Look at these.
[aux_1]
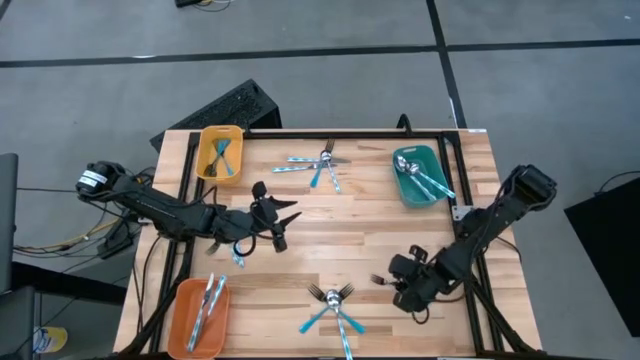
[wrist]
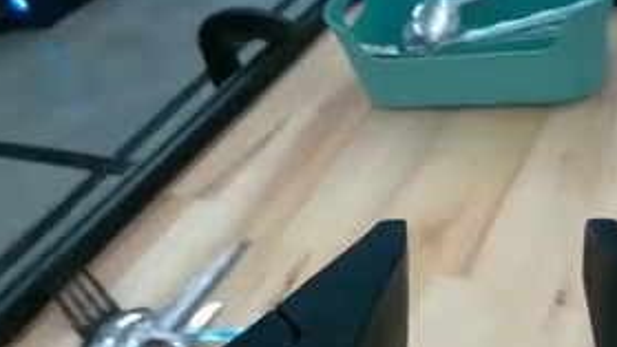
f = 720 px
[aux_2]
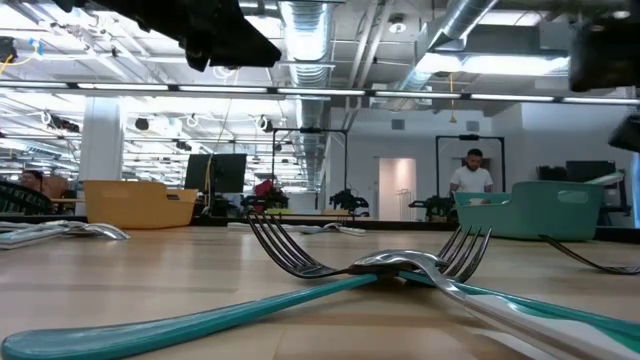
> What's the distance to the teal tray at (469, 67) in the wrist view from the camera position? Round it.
0.48 m
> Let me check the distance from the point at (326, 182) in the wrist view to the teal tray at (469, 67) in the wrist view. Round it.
0.13 m
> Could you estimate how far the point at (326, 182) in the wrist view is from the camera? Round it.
0.49 m
